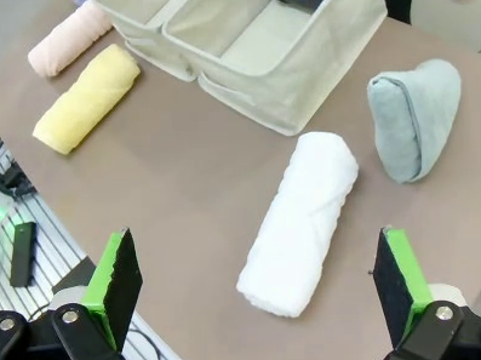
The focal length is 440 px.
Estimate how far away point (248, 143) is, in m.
0.652
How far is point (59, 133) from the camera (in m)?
0.724
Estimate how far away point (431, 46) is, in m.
0.628
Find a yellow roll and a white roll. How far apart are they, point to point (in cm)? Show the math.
Yellow roll: pixel (103, 84), depth: about 74.7 cm
White roll: pixel (278, 281), depth: about 46.0 cm
Difference in the image plane: about 37.4 cm
Depth difference = 74.7 - 46.0 = 28.7 cm
Straight-line distance = sqrt(difference in the image plane^2 + depth difference^2) = sqrt(37.4^2 + 28.7^2) = 47.1 cm
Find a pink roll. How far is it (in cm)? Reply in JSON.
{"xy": [79, 32], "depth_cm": 87.2}
